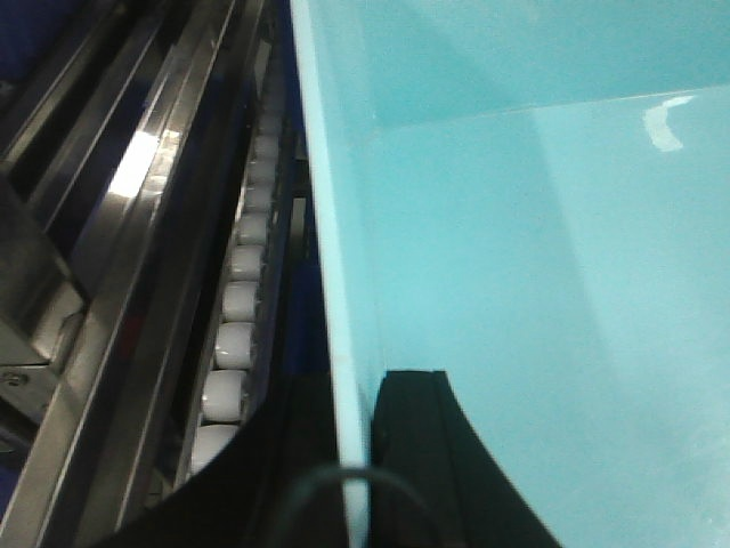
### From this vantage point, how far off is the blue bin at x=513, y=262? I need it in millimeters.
209

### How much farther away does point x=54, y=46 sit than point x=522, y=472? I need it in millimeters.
409

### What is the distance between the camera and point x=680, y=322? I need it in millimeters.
201

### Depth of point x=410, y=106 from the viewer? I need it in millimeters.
225

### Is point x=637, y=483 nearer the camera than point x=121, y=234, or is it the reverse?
point x=637, y=483

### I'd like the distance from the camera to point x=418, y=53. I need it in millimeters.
205

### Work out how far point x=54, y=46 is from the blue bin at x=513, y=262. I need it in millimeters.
586

